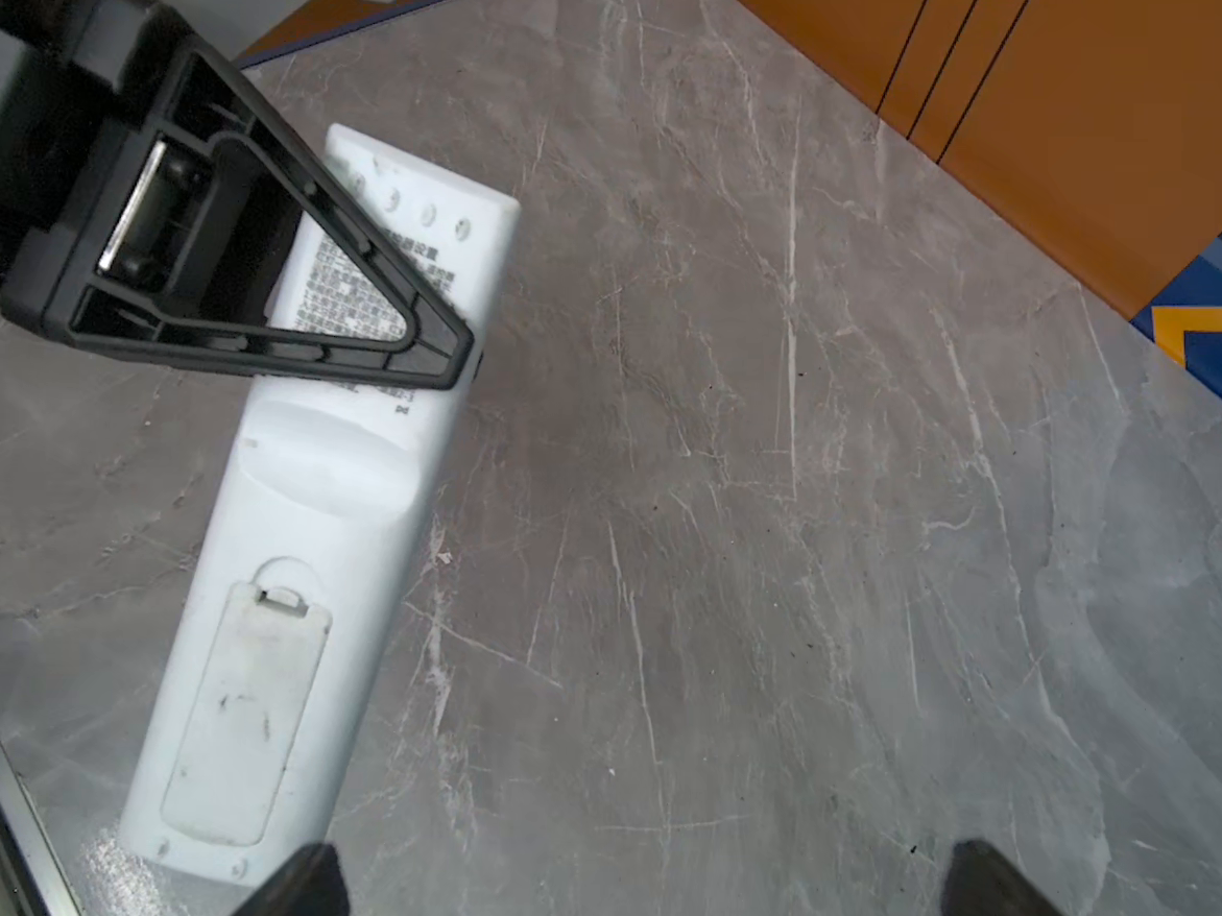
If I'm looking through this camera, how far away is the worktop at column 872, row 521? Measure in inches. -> 16.9 in
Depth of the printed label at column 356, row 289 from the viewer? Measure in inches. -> 6.7 in
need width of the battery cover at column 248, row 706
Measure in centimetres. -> 2.5 cm
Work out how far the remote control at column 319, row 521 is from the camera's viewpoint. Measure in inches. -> 6.8 in
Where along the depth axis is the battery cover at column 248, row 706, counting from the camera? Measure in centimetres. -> 17.3 cm
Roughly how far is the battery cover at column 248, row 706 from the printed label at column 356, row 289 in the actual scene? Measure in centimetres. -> 10.0 cm
